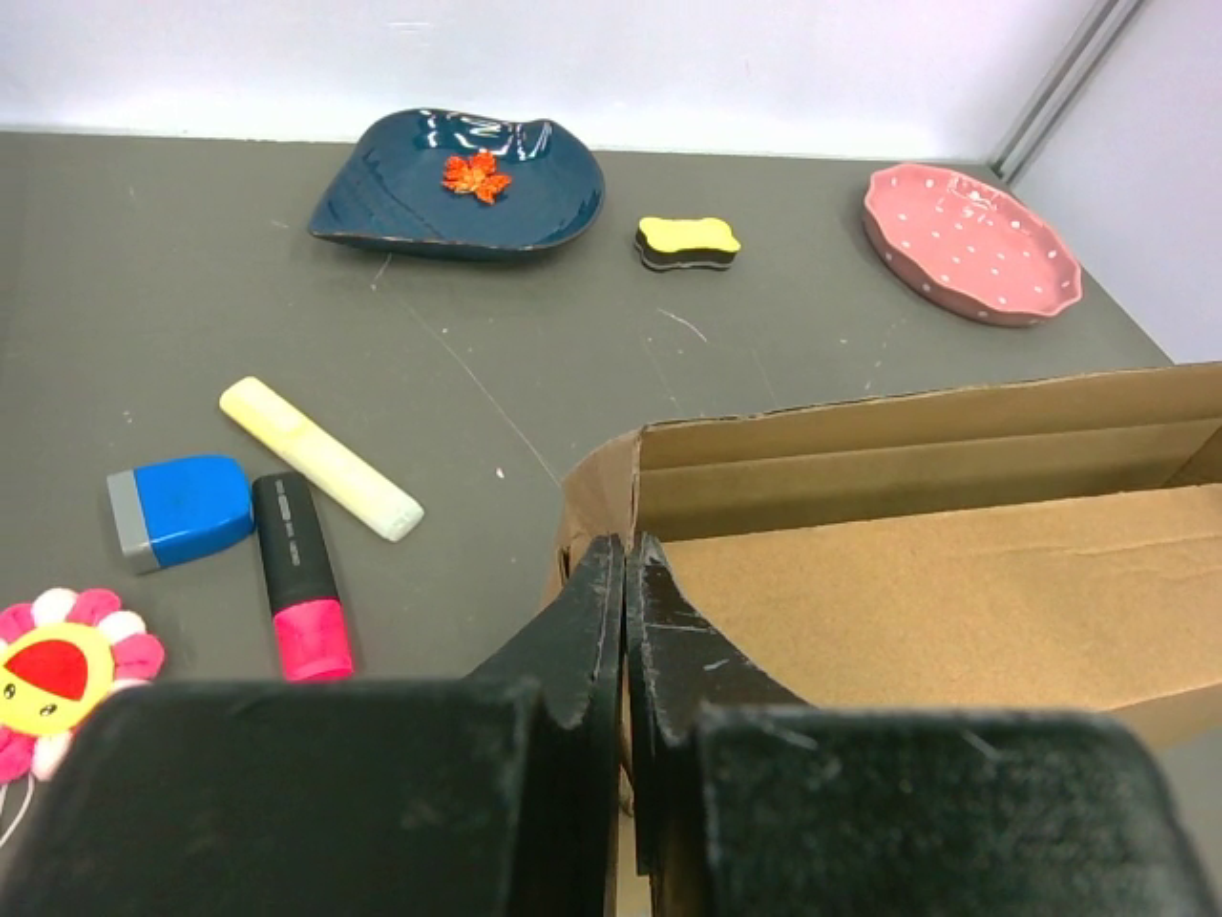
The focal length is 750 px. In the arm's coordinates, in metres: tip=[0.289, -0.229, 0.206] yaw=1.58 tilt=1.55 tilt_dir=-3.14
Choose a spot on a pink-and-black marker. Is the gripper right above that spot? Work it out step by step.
Pink-and-black marker: pixel (302, 597)
Spot straight below the gripper: (625, 556)
Error right in the picture ≈ -0.097 m
Error up in the picture ≈ 0.072 m, after correcting for the viewing angle (in raw pixels, the point is below the landing spot)
Picture right, in the arm's axes = (cos(yaw), sin(yaw)) = (cos(1.58), sin(1.58)) = (-0.009, 1.000)
Picture up, in the arm's axes = (-sin(yaw), cos(yaw)) = (-1.000, -0.009)
Move = error right * picture right + error up * picture up = -0.097 * (-0.009, 1.000) + 0.072 * (-1.000, -0.009) = (-0.071, -0.098) m
Goal = tip + move = (0.289, -0.229) + (-0.071, -0.098) = (0.218, -0.327) m
Distance to move = sqrt((-0.071)^2 + (-0.098)^2) = 0.121 m
Lined up (within 0.02 m)? 0.121 >= 0.02, so no
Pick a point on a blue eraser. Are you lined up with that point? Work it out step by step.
Blue eraser: pixel (180, 511)
Spot straight below the gripper: (625, 556)
Error right in the picture ≈ -0.156 m
Error up in the picture ≈ 0.102 m
Picture right, in the arm's axes = (cos(yaw), sin(yaw)) = (cos(1.58), sin(1.58)) = (-0.009, 1.000)
Picture up, in the arm's axes = (-sin(yaw), cos(yaw)) = (-1.000, -0.009)
Move = error right * picture right + error up * picture up = -0.156 * (-0.009, 1.000) + 0.102 * (-1.000, -0.009) = (-0.101, -0.157) m
Goal = tip + move = (0.289, -0.229) + (-0.101, -0.157) = (0.188, -0.386) m
Distance to move = sqrt((-0.101)^2 + (-0.157)^2) = 0.187 m
Lined up (within 0.02 m)? 0.187 >= 0.02, so no
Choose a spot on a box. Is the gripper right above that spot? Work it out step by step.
Box: pixel (1007, 545)
Spot straight below the gripper: (625, 556)
Error right in the picture ≈ 0.111 m
Error up in the picture ≈ 0.031 m
Picture right, in the arm's axes = (cos(yaw), sin(yaw)) = (cos(1.58), sin(1.58)) = (-0.009, 1.000)
Picture up, in the arm's axes = (-sin(yaw), cos(yaw)) = (-1.000, -0.009)
Move = error right * picture right + error up * picture up = 0.111 * (-0.009, 1.000) + 0.031 * (-1.000, -0.009) = (-0.032, 0.111) m
Goal = tip + move = (0.289, -0.229) + (-0.032, 0.111) = (0.257, -0.118) m
Distance to move = sqrt((-0.032)^2 + 0.111^2) = 0.116 m
Lined up (within 0.02 m)? 0.116 >= 0.02, so no
